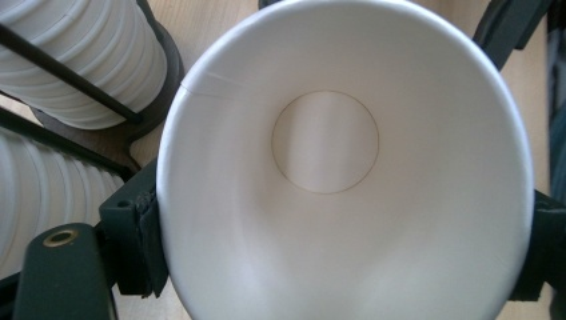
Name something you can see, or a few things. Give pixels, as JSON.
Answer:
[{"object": "cup", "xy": [327, 139]}]

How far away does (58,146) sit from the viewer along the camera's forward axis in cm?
12.6

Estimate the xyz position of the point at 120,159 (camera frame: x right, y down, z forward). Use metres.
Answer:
(-0.108, -0.001, 0.192)

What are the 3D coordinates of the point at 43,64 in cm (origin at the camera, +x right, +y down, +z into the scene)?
(-9.7, -3.9, 11.7)

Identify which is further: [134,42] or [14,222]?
[134,42]

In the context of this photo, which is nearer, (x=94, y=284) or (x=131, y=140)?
(x=94, y=284)

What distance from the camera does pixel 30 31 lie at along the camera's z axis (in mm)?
110

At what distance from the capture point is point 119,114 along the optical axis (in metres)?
0.177

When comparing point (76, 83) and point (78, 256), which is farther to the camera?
point (76, 83)

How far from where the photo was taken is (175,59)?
0.210m

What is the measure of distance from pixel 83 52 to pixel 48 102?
0.141 ft

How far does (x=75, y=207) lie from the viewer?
0.431 feet

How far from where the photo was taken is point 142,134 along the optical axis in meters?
0.203

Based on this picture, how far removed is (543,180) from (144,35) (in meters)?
0.294

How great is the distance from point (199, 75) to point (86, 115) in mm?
150

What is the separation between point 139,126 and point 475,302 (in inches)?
7.96

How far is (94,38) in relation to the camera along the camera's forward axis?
134mm

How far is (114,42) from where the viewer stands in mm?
146
